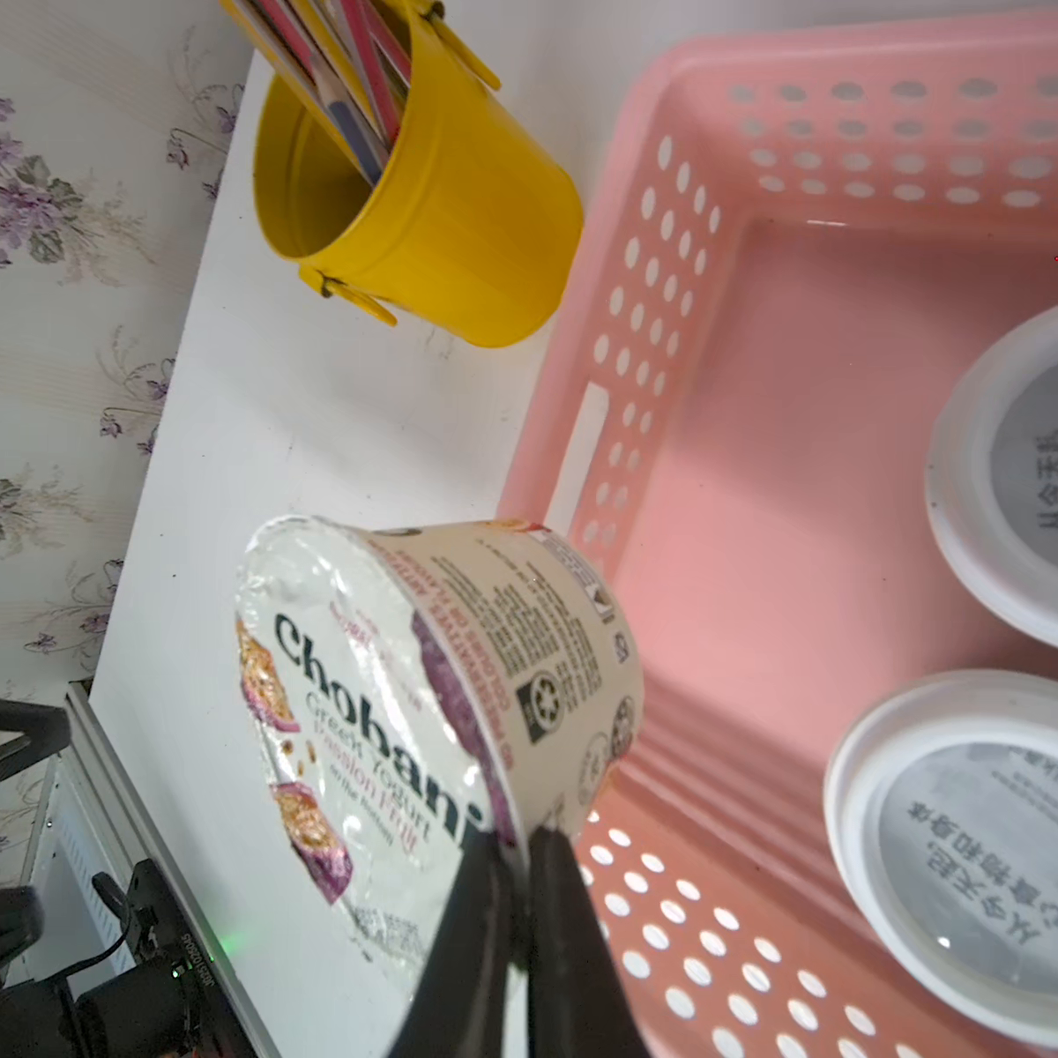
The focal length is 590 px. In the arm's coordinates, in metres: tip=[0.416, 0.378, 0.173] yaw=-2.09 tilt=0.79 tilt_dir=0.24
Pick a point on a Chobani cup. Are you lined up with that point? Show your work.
Chobani cup: at (438, 651)
Spot straight below the gripper: (743, 696)
Error right in the image ≈ -0.002 m
Error up in the image ≈ 0.032 m
Image right, in the arm's axes = (cos(yaw), sin(yaw)) = (cos(-2.09), sin(-2.09)) = (-0.496, -0.868)
Image up, in the arm's axes = (-sin(yaw), cos(yaw)) = (0.868, -0.496)
Move = error right · image right + error up · image up = -0.002 · (-0.496, -0.868) + 0.032 · (0.868, -0.496) = (0.029, -0.014) m
Target = tip + move = (0.416, 0.378) + (0.029, -0.014) = (0.445, 0.364) m
Length of the move = √(0.029² + (-0.014)²) = 0.032 m
Lined up (within 0.02 m)? 0.032 ≥ 0.02, so no
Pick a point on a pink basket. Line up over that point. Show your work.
Pink basket: at (867, 192)
Spot straight below the gripper: (743, 696)
Error right in the image ≈ 0.048 m
Error up in the image ≈ 0.164 m
Image right, in the arm's axes = (cos(yaw), sin(yaw)) = (cos(-2.09), sin(-2.09)) = (-0.496, -0.868)
Image up, in the arm's axes = (-sin(yaw), cos(yaw)) = (0.868, -0.496)
Move = error right · image right + error up · image up = 0.048 · (-0.496, -0.868) + 0.164 · (0.868, -0.496) = (0.119, -0.123) m
Target = tip + move = (0.416, 0.378) + (0.119, -0.123) = (0.535, 0.255) m
Length of the move = √(0.119² + (-0.123)²) = 0.171 m
Lined up already (within 0.02 m)? 0.171 ≥ 0.02, so no
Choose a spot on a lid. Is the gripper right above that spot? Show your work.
Lid: at (1038, 843)
Spot straight below the gripper: (743, 696)
Error right in the image ≈ 0.076 m
Error up in the image ≈ -0.010 m
Image right, in the arm's axes = (cos(yaw), sin(yaw)) = (cos(-2.09), sin(-2.09)) = (-0.496, -0.868)
Image up, in the arm's axes = (-sin(yaw), cos(yaw)) = (0.868, -0.496)
Move = error right · image right + error up · image up = 0.076 · (-0.496, -0.868) + (-0.010) · (0.868, -0.496) = (-0.046, -0.061) m
Target = tip + move = (0.416, 0.378) + (-0.046, -0.061) = (0.370, 0.317) m
Length of the move = √((-0.046)² + (-0.061)²) = 0.076 m
Lined up (within 0.02 m)? 0.076 ≥ 0.02, so no
